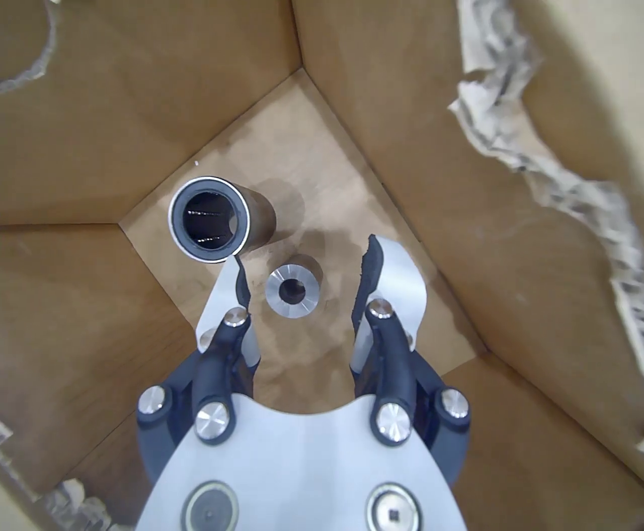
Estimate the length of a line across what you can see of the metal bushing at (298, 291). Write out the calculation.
Real size ≈ 3.8 cm
Edge pixels: (280, 266), (312, 310)
Size in pixels = √((312 - 280)² + (310 - 266)²) = 54 px
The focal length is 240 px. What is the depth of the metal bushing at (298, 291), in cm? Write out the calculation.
Distance = focal length · real size / size in pixels = 240 · 3.8 / 54 = 16.9 cm
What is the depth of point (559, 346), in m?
0.094
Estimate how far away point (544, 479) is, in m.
0.102
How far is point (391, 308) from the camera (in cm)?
8.3
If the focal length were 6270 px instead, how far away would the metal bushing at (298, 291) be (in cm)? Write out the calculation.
Distance = focal length · real size / size in pixels = 6270 · 3.8 / 54 = 441.2 cm
